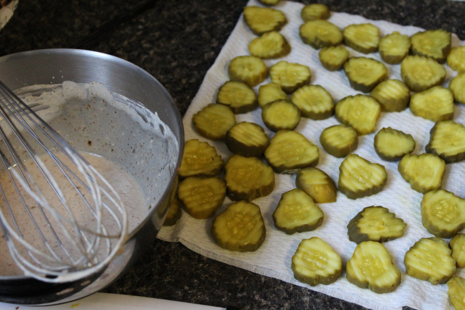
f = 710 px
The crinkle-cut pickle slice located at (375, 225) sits 44 cm from the camera.
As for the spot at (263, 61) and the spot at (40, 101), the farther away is the spot at (263, 61).
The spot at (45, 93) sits 45 cm from the camera.
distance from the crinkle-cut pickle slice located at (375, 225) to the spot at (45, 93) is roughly 23 cm
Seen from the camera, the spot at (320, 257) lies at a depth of 43 cm.
